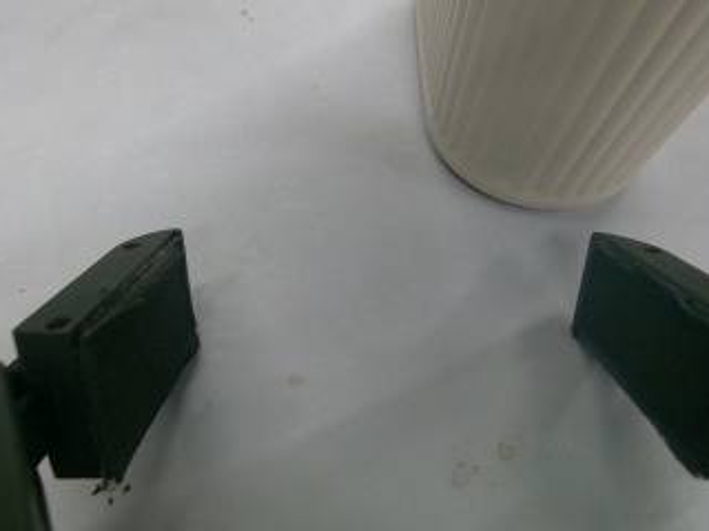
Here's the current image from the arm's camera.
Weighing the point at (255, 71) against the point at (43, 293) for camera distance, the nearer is the point at (43, 293).
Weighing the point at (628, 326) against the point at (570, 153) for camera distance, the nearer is the point at (628, 326).
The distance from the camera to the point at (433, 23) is 111 mm.
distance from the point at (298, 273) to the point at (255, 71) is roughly 65 mm
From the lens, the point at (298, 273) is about 109 mm away.
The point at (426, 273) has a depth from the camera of 109 mm.
